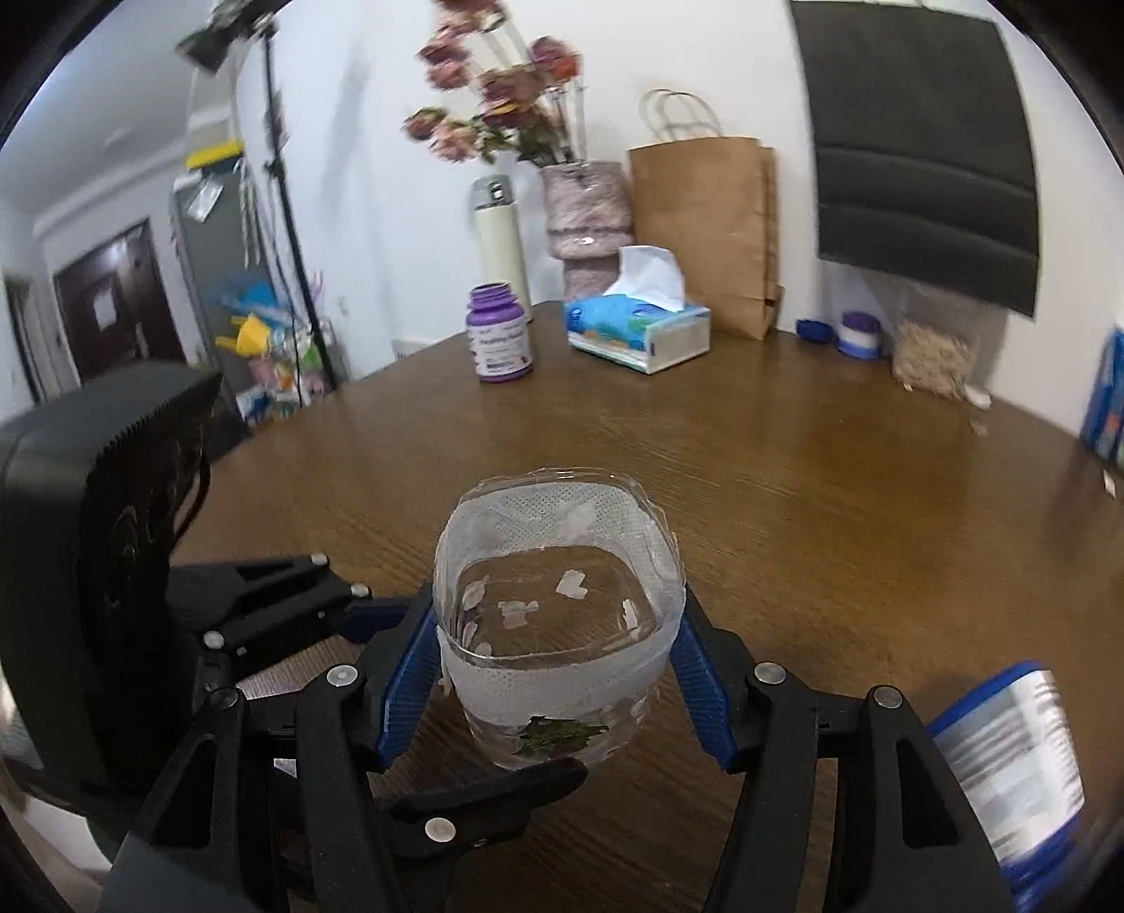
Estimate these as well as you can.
grip width for the purple jar at (497, 322)	0.062 metres
depth to the brown paper bag at (704, 194)	0.441 metres
the tissue pack at (645, 337) to the purple jar at (497, 322) dist	0.147 metres
the purple jar at (497, 322) z distance from camera	0.411 metres
